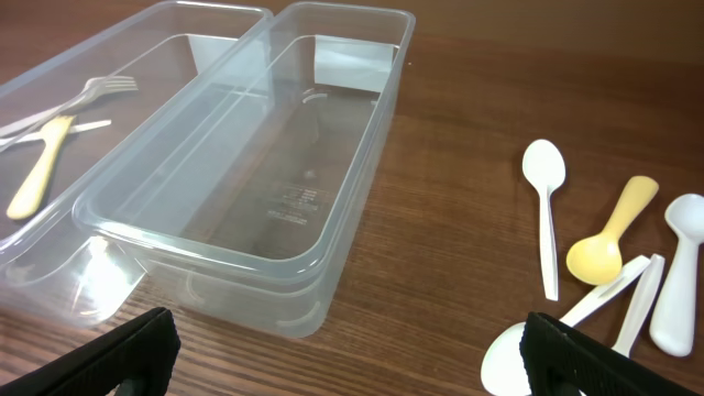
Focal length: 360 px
Query: In image space from the wrist cam, does the gripper go up or down toward the white plastic fork located at (101,86)?
Result: That's a move up.
Query: Distance from the end of the fingers to the white spoon located at (543,163), please. [inches]
Result: 12.1 inches from the fingertips.
Query: Compute the depth of the yellow spoon located at (595,263) in camera coordinates. [inches]
Result: Estimated at 10.2 inches.
Query: How far forward along the approach axis does the white plastic fork located at (101,86) sit relative to the gripper's fingertips? [inches]
Result: About 9.9 inches, forward only.
Query: How far does the container located at (228,202) lie from the point of view of this shot? [inches]
Result: About 11.9 inches from the camera.
